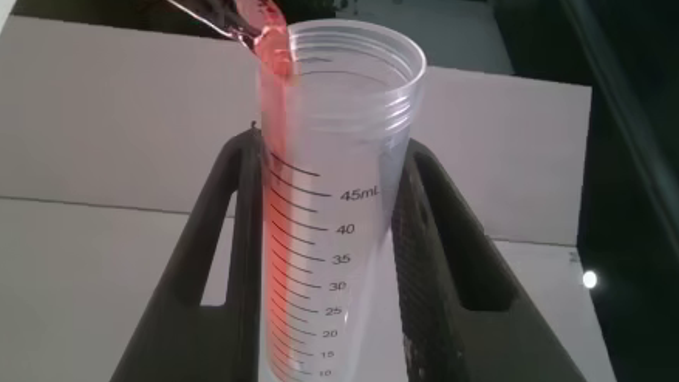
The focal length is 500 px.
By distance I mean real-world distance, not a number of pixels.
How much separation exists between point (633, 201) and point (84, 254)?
3.828m

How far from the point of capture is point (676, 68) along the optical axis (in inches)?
144.48

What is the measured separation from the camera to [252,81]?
113.1 centimetres

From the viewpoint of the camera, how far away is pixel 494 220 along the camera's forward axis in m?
1.319

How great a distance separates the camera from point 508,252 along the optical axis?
1318 millimetres

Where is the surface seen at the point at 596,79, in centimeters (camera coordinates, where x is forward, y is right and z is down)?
(405.8, 195.9, -86.2)

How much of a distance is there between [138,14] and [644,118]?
11.762 ft

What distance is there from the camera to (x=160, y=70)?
1077 mm

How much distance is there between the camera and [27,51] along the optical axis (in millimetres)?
1003

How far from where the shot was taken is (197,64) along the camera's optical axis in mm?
1098

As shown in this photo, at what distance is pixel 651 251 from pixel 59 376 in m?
3.842

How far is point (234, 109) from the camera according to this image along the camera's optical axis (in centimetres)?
112.2

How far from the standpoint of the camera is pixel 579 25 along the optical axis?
4.226m

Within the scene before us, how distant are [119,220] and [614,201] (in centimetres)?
379.1

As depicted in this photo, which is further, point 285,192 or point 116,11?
point 116,11

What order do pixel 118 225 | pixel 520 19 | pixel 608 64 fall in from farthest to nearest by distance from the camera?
pixel 520 19 → pixel 608 64 → pixel 118 225

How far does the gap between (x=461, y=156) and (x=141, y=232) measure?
77.8 cm

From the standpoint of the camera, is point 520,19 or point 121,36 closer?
point 121,36

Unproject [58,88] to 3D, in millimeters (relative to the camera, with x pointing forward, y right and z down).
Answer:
(1023, -614, -222)

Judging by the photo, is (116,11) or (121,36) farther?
(116,11)

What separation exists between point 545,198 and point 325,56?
52.89 inches

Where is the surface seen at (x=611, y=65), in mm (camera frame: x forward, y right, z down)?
(3965, 2027, -945)

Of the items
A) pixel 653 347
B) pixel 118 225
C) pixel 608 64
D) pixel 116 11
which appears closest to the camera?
pixel 118 225
